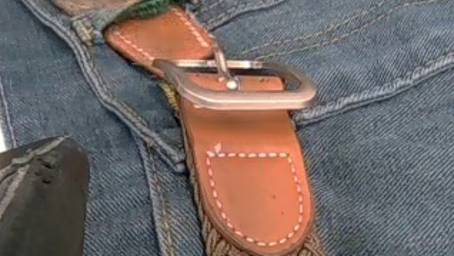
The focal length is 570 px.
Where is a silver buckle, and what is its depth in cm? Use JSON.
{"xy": [297, 93], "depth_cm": 16.6}
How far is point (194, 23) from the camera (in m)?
0.207
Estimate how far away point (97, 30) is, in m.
0.200
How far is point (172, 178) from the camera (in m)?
0.163
